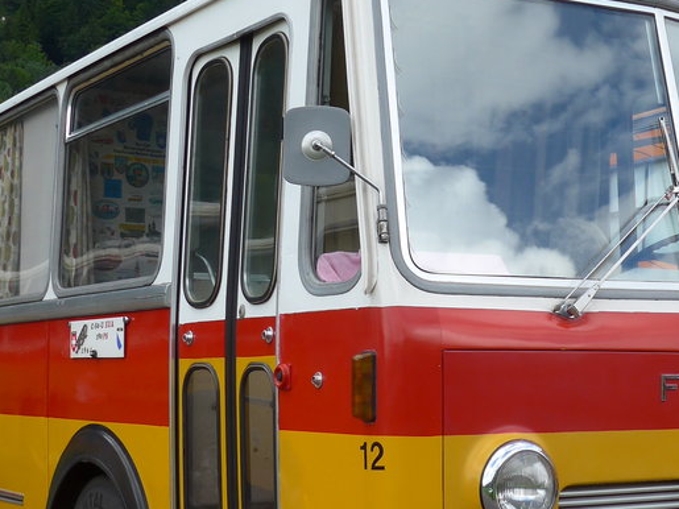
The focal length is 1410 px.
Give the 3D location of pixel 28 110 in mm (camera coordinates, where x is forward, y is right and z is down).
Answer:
(6848, -1472, -686)

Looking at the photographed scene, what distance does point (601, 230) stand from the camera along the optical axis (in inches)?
173

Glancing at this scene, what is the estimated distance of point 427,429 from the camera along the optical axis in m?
3.89

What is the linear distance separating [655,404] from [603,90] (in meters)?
1.03

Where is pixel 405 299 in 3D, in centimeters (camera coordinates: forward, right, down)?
(398, 19, 13)

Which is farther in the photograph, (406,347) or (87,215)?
(87,215)

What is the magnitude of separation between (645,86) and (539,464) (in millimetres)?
1380

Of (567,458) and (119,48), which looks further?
(119,48)

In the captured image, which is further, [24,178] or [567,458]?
[24,178]

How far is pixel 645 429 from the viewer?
422 centimetres

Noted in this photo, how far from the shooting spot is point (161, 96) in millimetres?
5496

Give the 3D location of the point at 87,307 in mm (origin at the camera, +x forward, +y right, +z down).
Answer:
(5860, -1023, 218)

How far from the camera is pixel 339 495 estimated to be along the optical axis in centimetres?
407

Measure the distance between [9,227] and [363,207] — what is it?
10.9 feet

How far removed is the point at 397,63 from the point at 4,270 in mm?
3339

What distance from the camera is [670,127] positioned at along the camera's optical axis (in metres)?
4.55

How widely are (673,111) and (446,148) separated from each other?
87 cm

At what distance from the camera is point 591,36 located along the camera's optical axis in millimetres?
4570

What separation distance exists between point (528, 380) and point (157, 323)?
5.64ft

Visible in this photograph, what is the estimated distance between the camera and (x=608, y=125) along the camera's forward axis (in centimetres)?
449

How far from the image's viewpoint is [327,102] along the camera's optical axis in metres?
4.41
